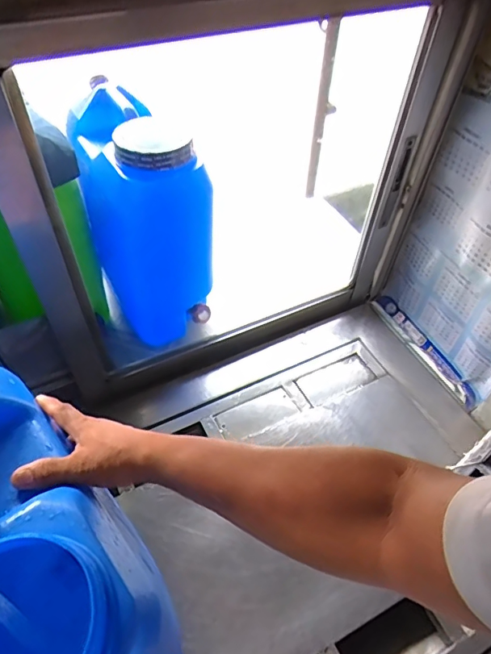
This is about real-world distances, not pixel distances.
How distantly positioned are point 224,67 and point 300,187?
0.40m

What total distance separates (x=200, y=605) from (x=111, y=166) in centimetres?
65.4

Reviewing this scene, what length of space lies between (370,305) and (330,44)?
583mm

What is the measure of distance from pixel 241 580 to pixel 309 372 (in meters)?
0.40

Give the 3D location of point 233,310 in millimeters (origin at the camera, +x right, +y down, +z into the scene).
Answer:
(-42, -58, 1692)

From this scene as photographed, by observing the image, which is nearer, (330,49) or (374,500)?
(374,500)

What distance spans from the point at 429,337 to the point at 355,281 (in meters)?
0.19

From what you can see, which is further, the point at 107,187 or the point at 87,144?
the point at 87,144

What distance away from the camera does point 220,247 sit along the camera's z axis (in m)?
1.62

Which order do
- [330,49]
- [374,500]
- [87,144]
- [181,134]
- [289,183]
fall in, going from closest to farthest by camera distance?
[374,500] < [87,144] < [330,49] < [289,183] < [181,134]

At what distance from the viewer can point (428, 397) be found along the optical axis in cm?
89.0

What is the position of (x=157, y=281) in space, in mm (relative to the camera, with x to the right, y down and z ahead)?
(-154, -80, 823)

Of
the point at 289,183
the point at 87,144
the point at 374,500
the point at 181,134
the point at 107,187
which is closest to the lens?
the point at 374,500

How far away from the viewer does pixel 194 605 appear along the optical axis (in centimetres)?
65.2

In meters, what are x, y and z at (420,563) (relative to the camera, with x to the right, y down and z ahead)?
(0.107, 0.144, 0.283)

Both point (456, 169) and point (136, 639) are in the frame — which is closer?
point (136, 639)

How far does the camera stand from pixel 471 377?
872mm

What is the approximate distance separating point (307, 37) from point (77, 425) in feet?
3.43

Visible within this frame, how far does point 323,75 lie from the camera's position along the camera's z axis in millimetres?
1107

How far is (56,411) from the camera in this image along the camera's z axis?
0.46m

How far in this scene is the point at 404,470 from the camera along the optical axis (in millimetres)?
335

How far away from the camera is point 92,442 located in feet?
1.38

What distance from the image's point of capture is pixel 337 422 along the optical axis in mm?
848
